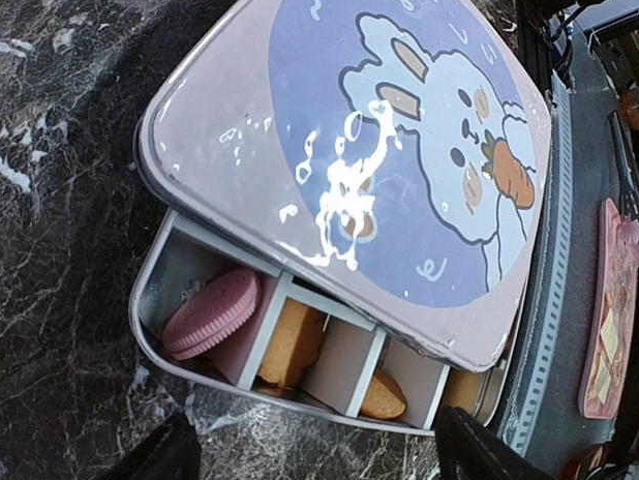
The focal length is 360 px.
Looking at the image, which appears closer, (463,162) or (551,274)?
(463,162)

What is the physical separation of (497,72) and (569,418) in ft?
1.315

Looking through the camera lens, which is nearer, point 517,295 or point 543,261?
point 517,295

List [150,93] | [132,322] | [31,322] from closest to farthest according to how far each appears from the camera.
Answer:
[132,322] → [31,322] → [150,93]

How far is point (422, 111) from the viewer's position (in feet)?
0.424

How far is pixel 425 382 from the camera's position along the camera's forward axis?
150 mm

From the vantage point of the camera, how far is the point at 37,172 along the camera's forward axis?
4.74 inches

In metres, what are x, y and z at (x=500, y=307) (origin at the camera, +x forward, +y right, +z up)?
(0.149, 0.084, -0.031)

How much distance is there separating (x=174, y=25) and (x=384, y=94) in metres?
0.123

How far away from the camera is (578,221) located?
34.8cm

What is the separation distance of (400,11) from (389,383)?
16.7cm

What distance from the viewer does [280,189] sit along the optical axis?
101 mm

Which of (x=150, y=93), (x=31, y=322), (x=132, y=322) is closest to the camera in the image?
(x=132, y=322)

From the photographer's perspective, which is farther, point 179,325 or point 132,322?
point 179,325

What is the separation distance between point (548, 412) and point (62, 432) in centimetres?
40.9

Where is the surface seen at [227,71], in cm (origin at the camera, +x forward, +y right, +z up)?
(9.2, -2.6, 4.8)

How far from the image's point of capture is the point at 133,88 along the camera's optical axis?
144mm

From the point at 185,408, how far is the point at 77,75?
166 mm

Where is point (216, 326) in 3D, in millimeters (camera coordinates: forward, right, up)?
(108, -33, -27)

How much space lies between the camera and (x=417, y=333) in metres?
0.123

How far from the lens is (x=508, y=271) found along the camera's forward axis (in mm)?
152

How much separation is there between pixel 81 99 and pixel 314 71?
0.370 feet

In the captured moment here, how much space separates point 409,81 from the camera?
127 mm
